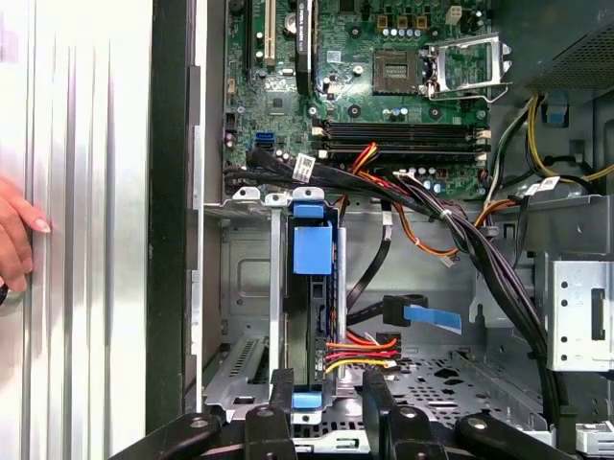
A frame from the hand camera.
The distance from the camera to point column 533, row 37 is 0.295 m.
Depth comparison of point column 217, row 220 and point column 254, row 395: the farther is point column 217, row 220.
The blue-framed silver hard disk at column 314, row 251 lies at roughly 0.210 m from the camera.
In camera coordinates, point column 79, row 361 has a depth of 0.365 m.
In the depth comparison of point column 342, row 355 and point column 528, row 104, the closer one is point column 342, row 355.
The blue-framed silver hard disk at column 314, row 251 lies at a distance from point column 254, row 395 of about 0.095 m.
